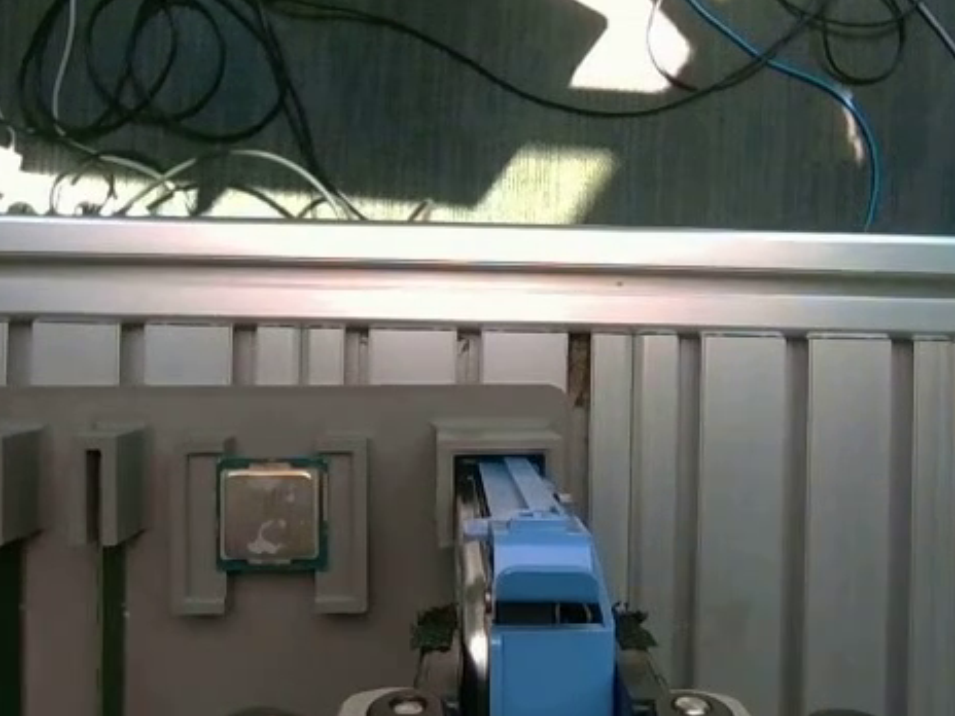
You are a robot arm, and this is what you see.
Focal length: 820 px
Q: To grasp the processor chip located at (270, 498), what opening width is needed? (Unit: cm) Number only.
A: 3.4
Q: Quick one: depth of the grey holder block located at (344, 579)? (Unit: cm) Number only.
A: 27.1
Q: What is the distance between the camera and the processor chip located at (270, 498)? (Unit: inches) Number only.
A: 10.5
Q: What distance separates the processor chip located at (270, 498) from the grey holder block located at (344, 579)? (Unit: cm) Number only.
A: 3.7
